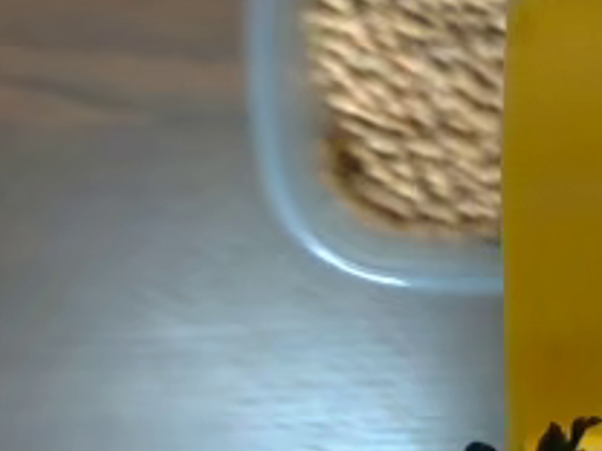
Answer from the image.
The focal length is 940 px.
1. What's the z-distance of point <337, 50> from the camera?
279 mm
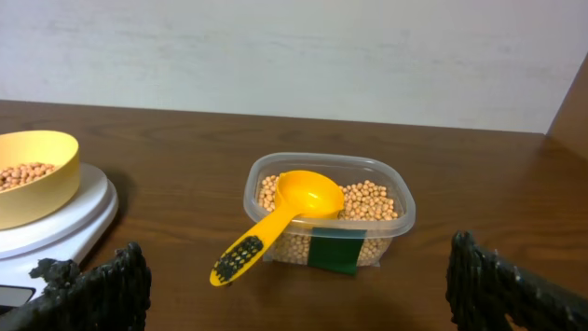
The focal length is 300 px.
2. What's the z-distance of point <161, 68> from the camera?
559 mm
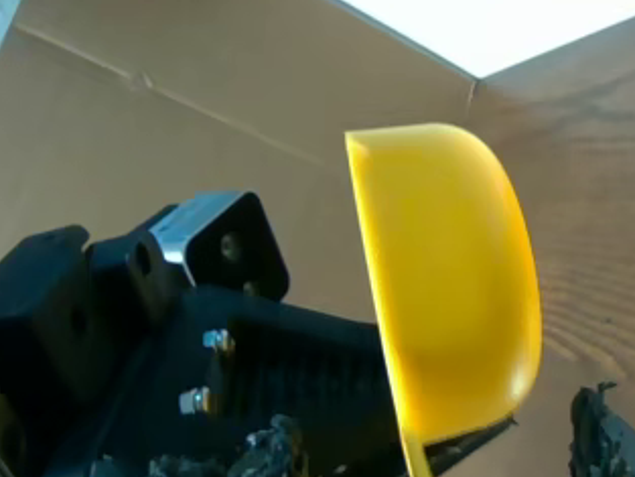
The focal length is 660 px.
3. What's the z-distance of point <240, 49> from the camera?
895 mm
